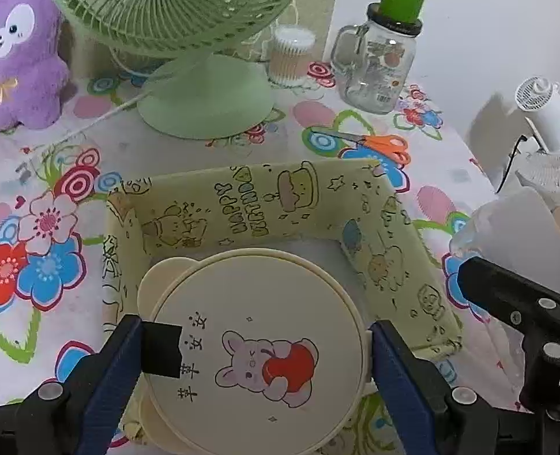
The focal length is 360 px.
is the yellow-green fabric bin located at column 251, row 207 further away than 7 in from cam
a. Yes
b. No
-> a
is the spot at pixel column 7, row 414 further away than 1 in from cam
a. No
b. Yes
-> b
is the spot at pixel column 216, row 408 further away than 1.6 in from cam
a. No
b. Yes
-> b
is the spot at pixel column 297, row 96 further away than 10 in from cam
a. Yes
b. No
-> a
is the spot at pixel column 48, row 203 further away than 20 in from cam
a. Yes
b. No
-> b
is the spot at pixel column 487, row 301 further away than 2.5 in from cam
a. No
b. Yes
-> b
